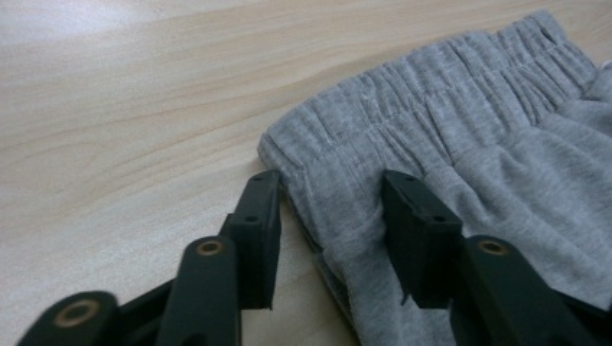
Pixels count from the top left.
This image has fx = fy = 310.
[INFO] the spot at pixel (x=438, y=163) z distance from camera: 0.128m
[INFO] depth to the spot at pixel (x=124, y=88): 0.120m
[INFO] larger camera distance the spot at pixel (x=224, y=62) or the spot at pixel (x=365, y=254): the spot at pixel (x=224, y=62)
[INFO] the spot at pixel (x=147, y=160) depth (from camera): 0.113m
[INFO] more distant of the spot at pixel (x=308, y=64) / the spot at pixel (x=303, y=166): the spot at pixel (x=308, y=64)
